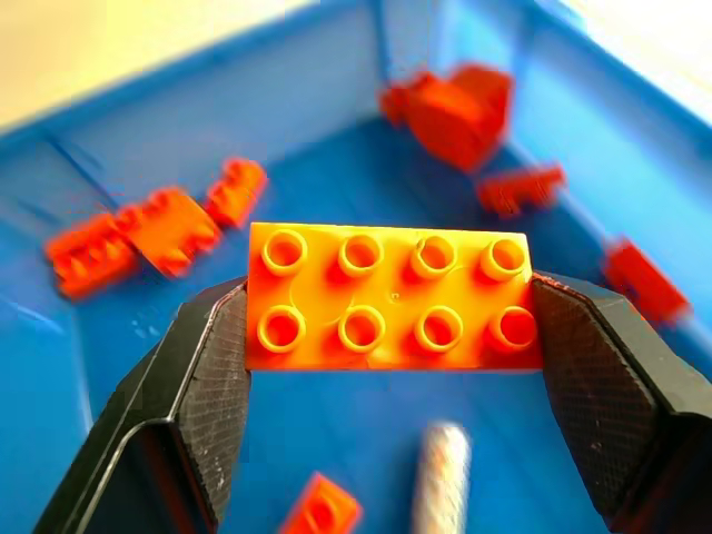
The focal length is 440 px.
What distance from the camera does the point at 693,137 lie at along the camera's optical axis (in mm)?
122

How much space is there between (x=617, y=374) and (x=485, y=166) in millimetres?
147

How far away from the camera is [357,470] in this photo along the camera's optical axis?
14.4cm

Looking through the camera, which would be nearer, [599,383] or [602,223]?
[599,383]

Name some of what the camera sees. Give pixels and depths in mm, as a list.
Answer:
- wide orange plastic toy brick (391,295): 92 mm

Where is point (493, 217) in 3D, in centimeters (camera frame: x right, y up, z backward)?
(6.0, 2.1, -18.7)

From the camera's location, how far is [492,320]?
91 millimetres

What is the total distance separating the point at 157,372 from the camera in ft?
0.21

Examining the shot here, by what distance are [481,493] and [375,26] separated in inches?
7.14

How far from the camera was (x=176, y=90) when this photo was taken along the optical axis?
0.17 m

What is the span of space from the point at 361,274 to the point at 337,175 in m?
0.12

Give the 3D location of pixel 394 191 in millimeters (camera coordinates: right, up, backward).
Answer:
(19, 33, -198)

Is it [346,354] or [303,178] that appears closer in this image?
[346,354]

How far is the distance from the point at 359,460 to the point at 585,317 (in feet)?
0.32

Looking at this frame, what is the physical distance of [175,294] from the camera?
18.6 centimetres

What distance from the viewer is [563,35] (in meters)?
0.15

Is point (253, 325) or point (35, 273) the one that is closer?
point (253, 325)

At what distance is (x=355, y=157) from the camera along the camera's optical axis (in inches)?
8.26
